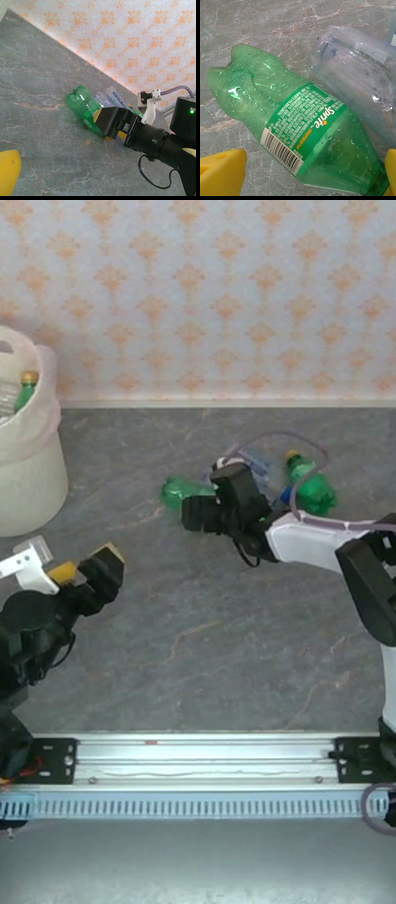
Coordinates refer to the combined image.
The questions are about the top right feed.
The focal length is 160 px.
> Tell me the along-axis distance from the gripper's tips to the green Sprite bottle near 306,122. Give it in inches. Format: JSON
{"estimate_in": 0.2}
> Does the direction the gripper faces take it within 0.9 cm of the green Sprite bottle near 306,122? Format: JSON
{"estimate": false}
